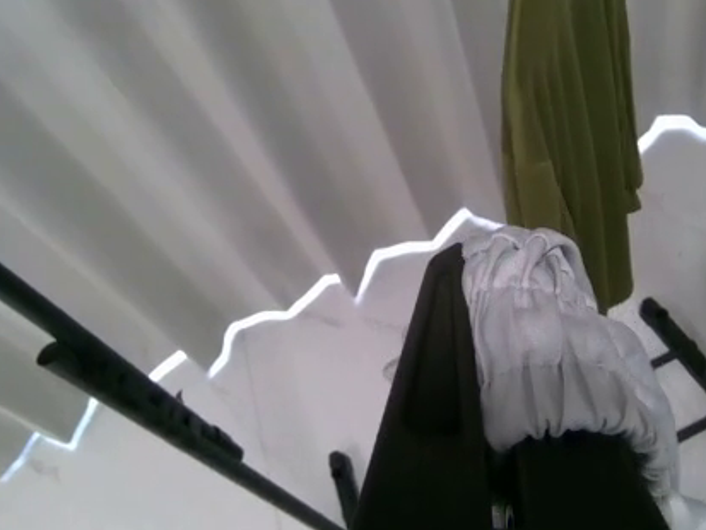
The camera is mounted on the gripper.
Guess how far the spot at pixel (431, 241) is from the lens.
From the lens, the spot at pixel (431, 241) is about 4.6ft away.
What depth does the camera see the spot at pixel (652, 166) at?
Relative to the camera, the spot at pixel (652, 166) sits at a depth of 4.3ft.
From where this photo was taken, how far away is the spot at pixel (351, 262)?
The spot at pixel (351, 262) lies at roughly 4.5ft from the camera.
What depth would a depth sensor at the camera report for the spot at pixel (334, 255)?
Measured from the camera, the spot at pixel (334, 255) is 4.4ft away.
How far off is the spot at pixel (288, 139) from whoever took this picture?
The scene depth at the spot at pixel (288, 139) is 3.7ft.
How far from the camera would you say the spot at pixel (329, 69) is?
The range from the camera to the spot at pixel (329, 69) is 3.4ft.
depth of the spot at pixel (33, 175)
Measured from the camera, the spot at pixel (33, 175) is 3.4ft away.
